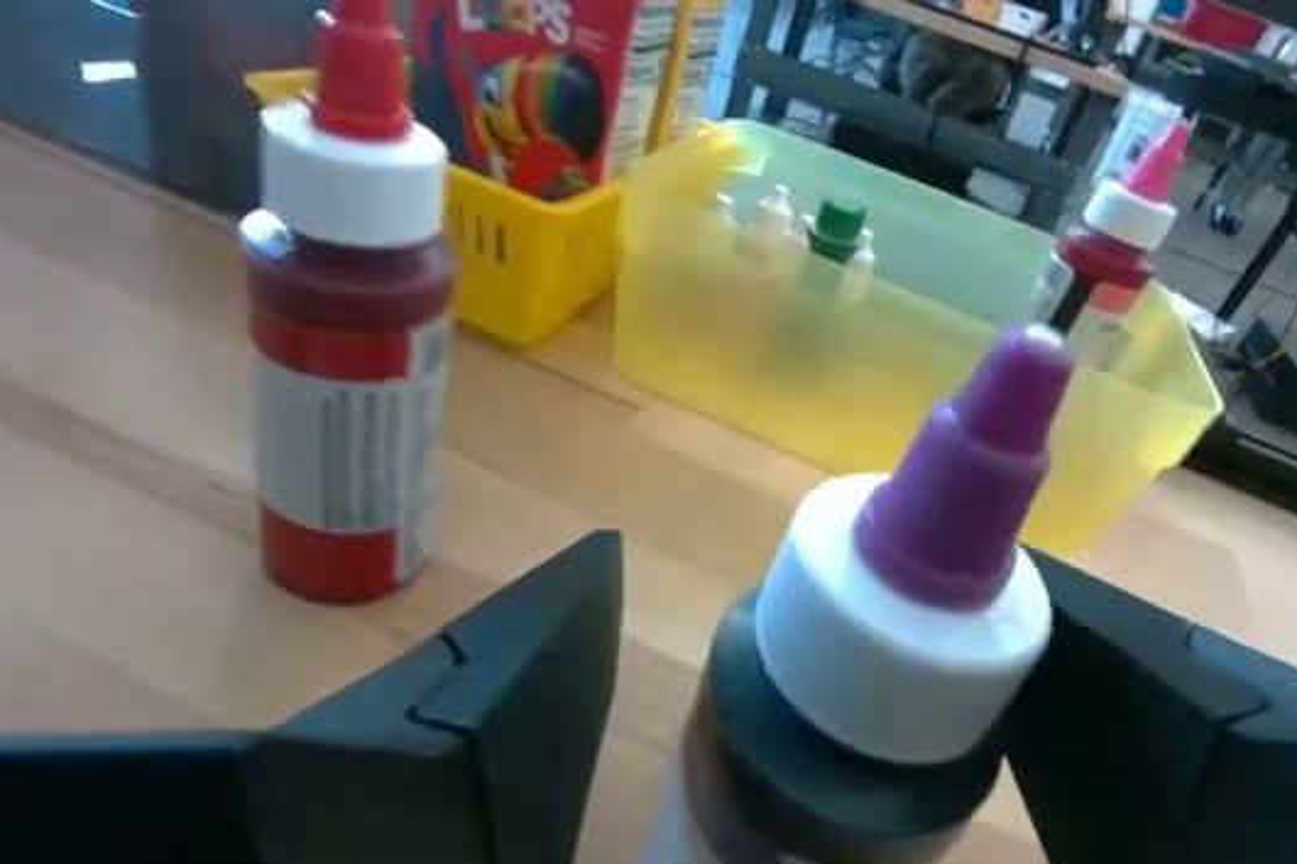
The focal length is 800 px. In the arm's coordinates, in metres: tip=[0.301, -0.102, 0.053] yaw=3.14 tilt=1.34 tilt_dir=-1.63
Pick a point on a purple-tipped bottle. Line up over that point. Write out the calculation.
Purple-tipped bottle: pixel (896, 642)
Going straight down, the gripper lands at: (702, 836)
Gap right in the picture ≈ -0.002 m
Gap up in the picture ≈ -0.033 m, after correcting for the viewing angle (in raw pixels, the point is above the landing spot)
Picture right, in the arm's axes = (cos(yaw), sin(yaw)) = (cos(3.14), sin(3.14)) = (-1.000, 0.002)
Picture up, in the arm's axes = (-sin(yaw), cos(yaw)) = (-0.002, -1.000)
Move = gap right × picture right + gap up × picture up = -0.002 × (-1.000, 0.002) + (-0.033) × (-0.002, -1.000) = (0.002, 0.033) m
New position = tip + move = (0.301, -0.102) + (0.002, 0.033) = (0.303, -0.069) m
Length of the move = √(0.002² + 0.033²) = 0.033 m
Lined up before the move (within 0.02 m)? 0.033 ≥ 0.02, so no
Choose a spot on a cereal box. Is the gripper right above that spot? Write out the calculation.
Cereal box: pixel (542, 69)
Going straight down, the gripper lands at: (702, 836)
Gap right in the picture ≈ -0.075 m
Gap up in the picture ≈ 0.192 m
Picture right, in the arm's axes = (cos(yaw), sin(yaw)) = (cos(3.14), sin(3.14)) = (-1.000, 0.002)
Picture up, in the arm's axes = (-sin(yaw), cos(yaw)) = (-0.002, -1.000)
Move = gap right × picture right + gap up × picture up = -0.075 × (-1.000, 0.002) + 0.192 × (-0.002, -1.000) = (0.075, -0.192) m
New position = tip + move = (0.301, -0.102) + (0.075, -0.192) = (0.376, -0.294) m
Length of the move = √(0.075² + (-0.192)²) = 0.206 m
Lined up (within 0.02 m)? 0.206 ≥ 0.02, so no
